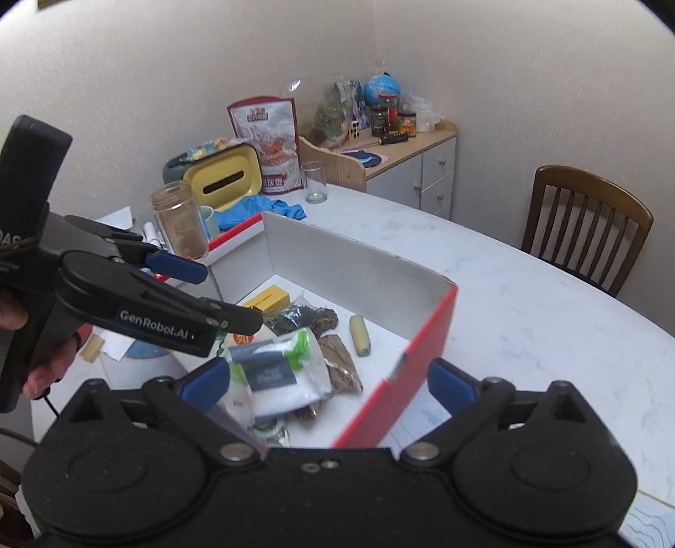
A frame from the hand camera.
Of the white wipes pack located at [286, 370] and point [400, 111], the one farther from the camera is point [400, 111].
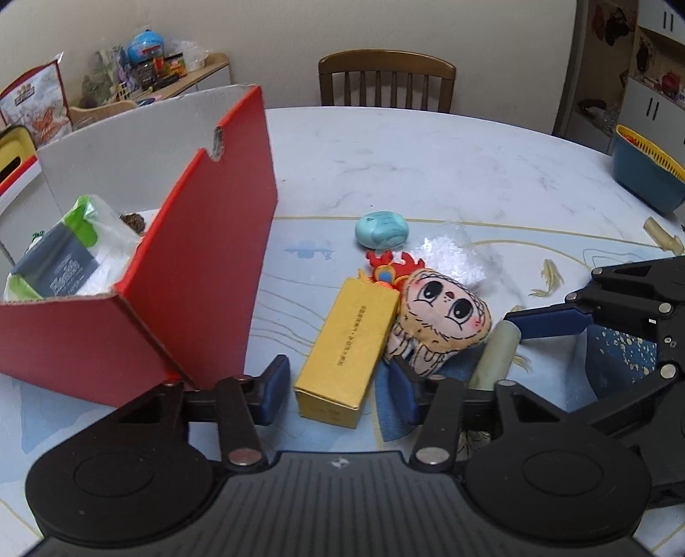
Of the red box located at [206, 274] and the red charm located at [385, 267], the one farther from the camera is the red charm.
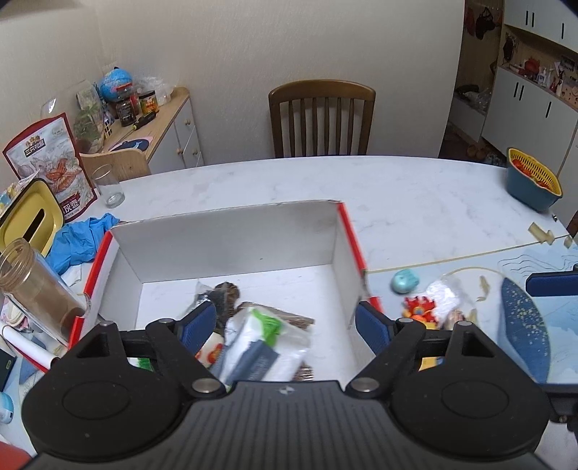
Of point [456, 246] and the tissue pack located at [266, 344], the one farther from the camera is point [456, 246].
